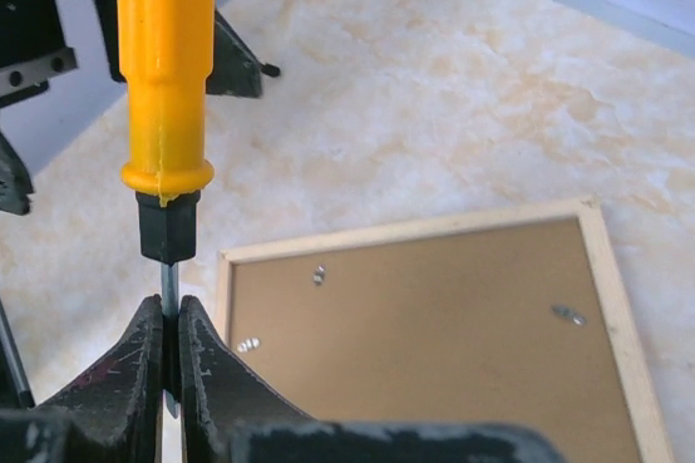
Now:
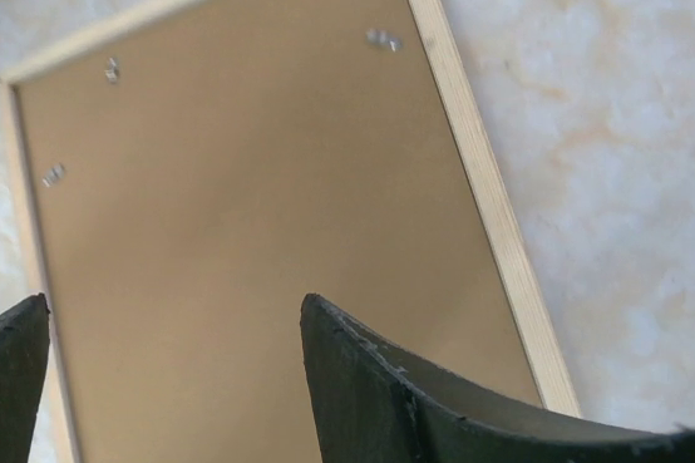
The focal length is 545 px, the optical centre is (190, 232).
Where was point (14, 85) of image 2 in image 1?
[232, 263]
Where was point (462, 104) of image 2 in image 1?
[640, 391]
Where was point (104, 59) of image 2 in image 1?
[314, 264]
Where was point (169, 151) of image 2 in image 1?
[356, 354]
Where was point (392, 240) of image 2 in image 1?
out of view
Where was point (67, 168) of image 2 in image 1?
[262, 342]
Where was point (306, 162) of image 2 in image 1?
[481, 399]
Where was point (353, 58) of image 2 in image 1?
[537, 322]
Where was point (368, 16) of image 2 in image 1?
[555, 291]
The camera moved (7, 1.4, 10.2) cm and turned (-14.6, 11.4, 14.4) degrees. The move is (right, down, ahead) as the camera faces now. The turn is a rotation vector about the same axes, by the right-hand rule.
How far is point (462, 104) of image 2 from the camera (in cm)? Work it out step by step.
Match in image 1: (640, 391)
Lens distortion: too large to triangulate
Depth by eye ≈ 32.9 cm
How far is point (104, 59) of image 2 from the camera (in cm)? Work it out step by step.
Match in image 1: (314, 264)
Lens distortion: small
With the camera's turn undone = (314, 264) rotated by (14.6, -11.4, -14.4) degrees = (192, 107)
Disparity in x = 192 − 104 = 88 px
Pixels from centre = 192 − 190 = 2 px
Depth = (focal length × move right − pixels from centre × move ahead) / disparity = (545 × 7 − 2 × 10.2) / 88 = (3815 − 20.4) / 88 = 3794.6 / 88 = 43.1 cm
